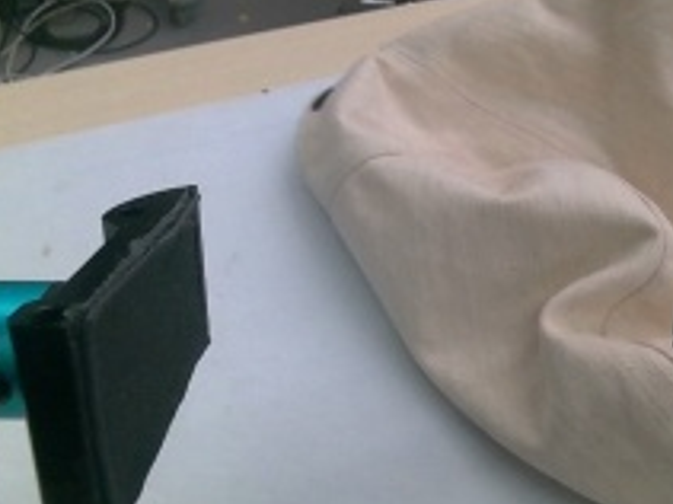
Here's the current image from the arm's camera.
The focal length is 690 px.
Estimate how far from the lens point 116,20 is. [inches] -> It's about 59 inches away.
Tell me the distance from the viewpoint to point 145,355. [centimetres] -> Maybe 8 centimetres.
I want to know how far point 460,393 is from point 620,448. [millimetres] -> Looks like 47 millimetres.
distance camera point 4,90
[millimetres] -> About 356 millimetres from the camera.
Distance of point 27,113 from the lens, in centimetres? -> About 34 centimetres.
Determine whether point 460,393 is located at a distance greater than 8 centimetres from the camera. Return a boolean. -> True
